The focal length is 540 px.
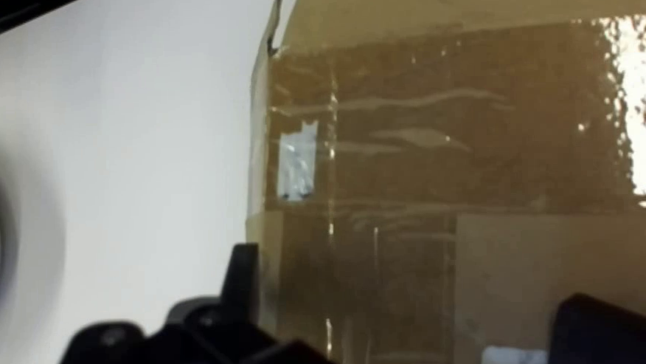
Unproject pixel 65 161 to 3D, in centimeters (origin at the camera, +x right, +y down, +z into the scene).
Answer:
(-14.2, -1.1, 29.3)

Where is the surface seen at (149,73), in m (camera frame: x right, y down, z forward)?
(-0.088, -0.055, 0.273)

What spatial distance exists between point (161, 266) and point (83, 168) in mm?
78

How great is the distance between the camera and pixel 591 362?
0.436ft

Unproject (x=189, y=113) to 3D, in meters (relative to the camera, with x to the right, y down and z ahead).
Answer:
(-0.064, -0.033, 0.258)

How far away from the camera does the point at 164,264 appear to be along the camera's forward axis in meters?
0.250

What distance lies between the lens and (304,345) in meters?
0.097

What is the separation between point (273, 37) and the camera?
0.794 ft

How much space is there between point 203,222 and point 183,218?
12 mm

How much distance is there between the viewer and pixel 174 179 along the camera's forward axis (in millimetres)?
255

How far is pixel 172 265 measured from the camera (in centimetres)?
24.8

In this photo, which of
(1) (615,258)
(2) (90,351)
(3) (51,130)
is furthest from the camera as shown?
(3) (51,130)

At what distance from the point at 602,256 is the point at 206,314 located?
0.358 ft

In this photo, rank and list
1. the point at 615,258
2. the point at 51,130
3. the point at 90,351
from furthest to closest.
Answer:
the point at 51,130 > the point at 615,258 > the point at 90,351

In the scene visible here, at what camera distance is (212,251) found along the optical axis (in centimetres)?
24.0

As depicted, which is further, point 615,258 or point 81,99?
point 81,99

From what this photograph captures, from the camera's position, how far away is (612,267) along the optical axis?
0.495 feet

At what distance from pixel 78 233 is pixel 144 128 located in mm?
68

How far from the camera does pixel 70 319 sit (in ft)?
0.896

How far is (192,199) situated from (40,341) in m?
0.123

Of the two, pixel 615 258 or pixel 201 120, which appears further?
pixel 201 120

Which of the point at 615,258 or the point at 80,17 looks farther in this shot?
the point at 80,17

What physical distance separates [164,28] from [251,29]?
54 millimetres
